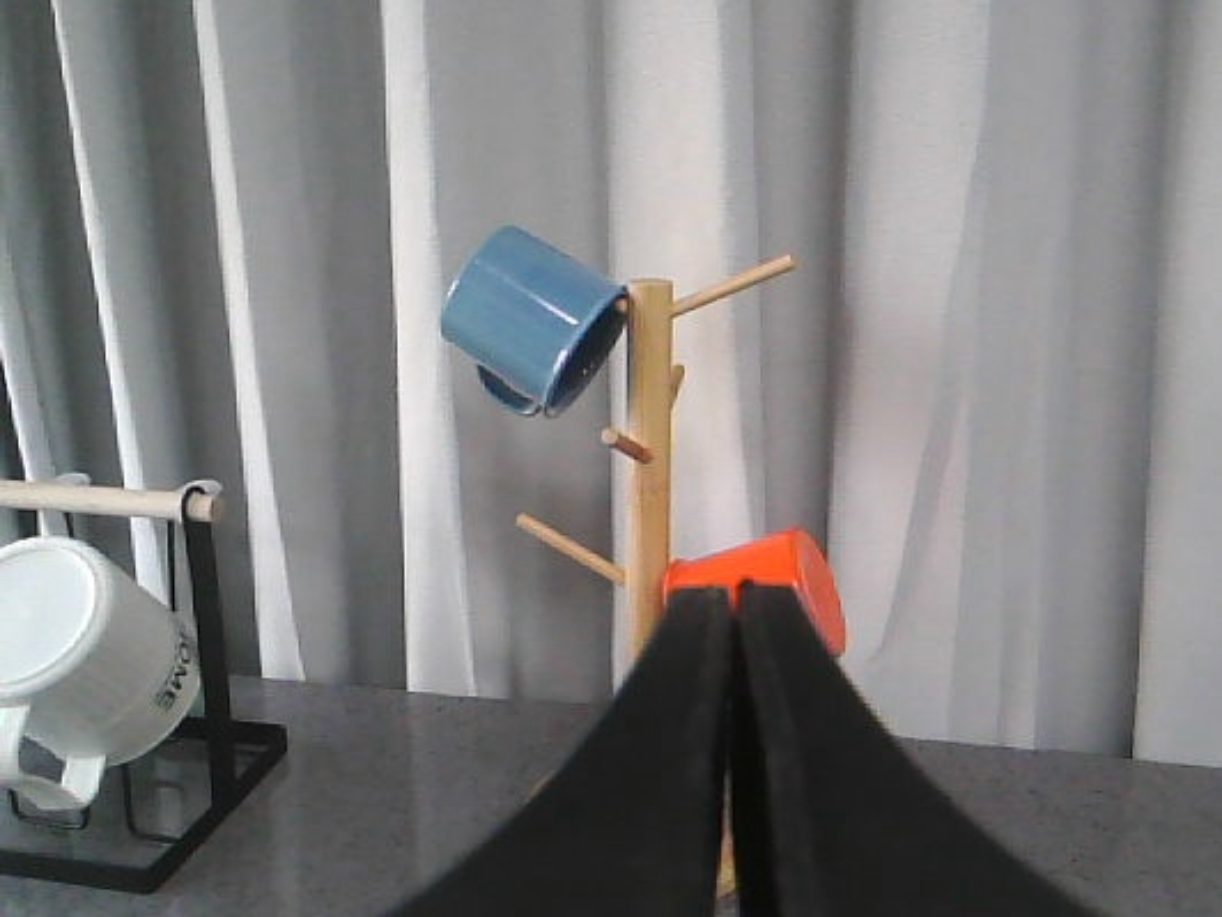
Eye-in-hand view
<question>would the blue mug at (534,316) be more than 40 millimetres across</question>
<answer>yes</answer>
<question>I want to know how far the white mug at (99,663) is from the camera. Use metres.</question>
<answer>0.518 metres</answer>
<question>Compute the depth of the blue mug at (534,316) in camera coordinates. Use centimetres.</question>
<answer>53.8 centimetres</answer>
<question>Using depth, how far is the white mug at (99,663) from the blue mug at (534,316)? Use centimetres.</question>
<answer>25.1 centimetres</answer>
